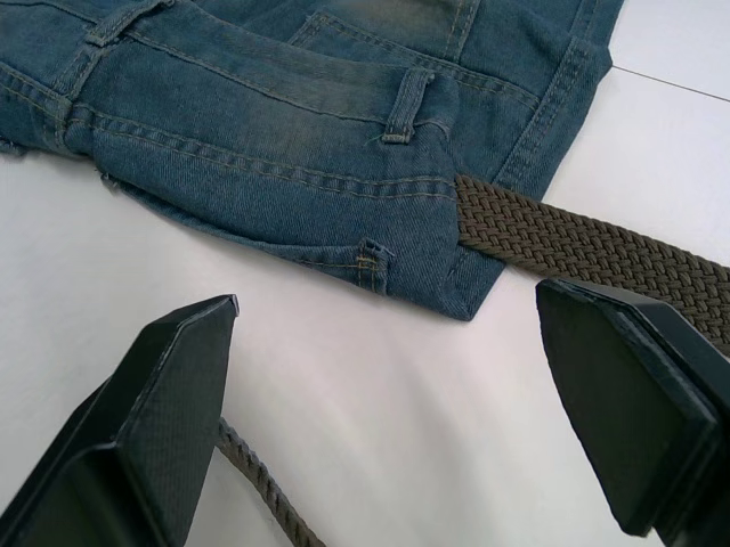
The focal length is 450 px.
Input: Please report the distance between the lens and point (692, 87).
(A) 27.0cm (B) 110.6cm (C) 54.7cm (D) 13.4cm
Output: A
Input: Point (462, 80) and point (564, 241): which one is nearer to the camera?
(A) point (564, 241) (B) point (462, 80)
Output: A
Input: What's the range from the camera to the waistband located at (428, 205)?
(A) 12.6cm (B) 19.8cm
Output: B
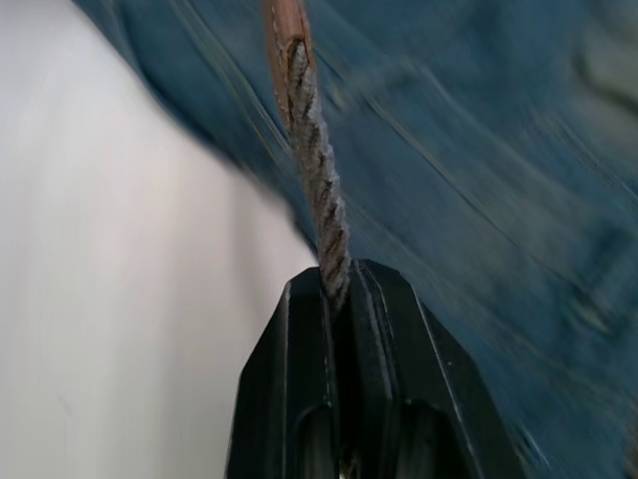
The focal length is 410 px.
Input: Please report the distance between the lens and the braided belt located at (315, 164).
(A) 7.5cm (B) 1.7cm (C) 3.5cm (D) 15.8cm
Output: A
Input: Point (417, 76) and point (341, 249): which one is nearer to the camera?
(A) point (417, 76) (B) point (341, 249)
Output: B
Input: What's the range from the camera to point (354, 459)?
(A) 3.0cm (B) 13.9cm (C) 6.5cm
Output: C
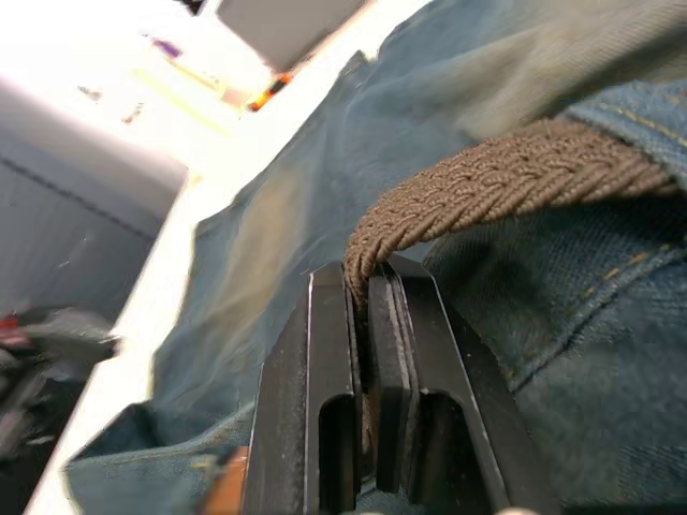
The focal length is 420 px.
Input: Please report the distance between the lens and point (215, 397).
(A) 58.2cm (B) 26.8cm
Output: B
Input: Point (459, 68) and point (470, 190): which one is nearer to the camera?
(A) point (470, 190) (B) point (459, 68)
Output: A
Input: What's the range from the camera to the woven strap located at (505, 177)?
(A) 6.5cm (B) 13.5cm (C) 28.0cm
Output: A
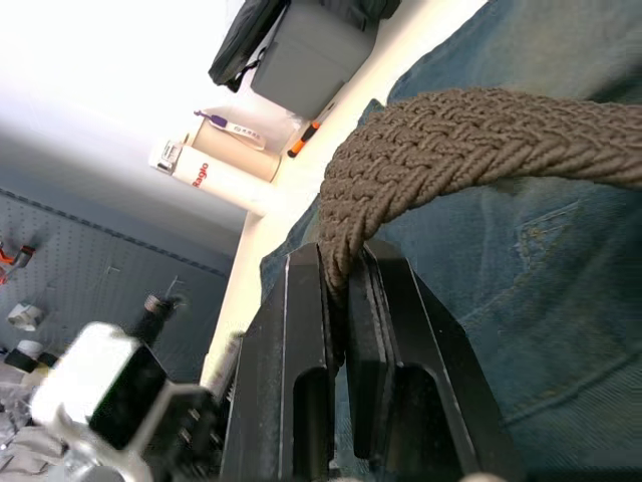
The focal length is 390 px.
Input: Please report the distance between the lens and the dark brown braided belt located at (482, 135).
(A) 11.7cm (B) 6.7cm (C) 20.5cm
Output: B
Input: Point (375, 85) and point (529, 272): which one is nearer to the camera?
(A) point (375, 85) (B) point (529, 272)
Output: B
Input: What's the range from the camera to point (407, 115)?
(A) 7.7cm (B) 4.7cm
Output: A
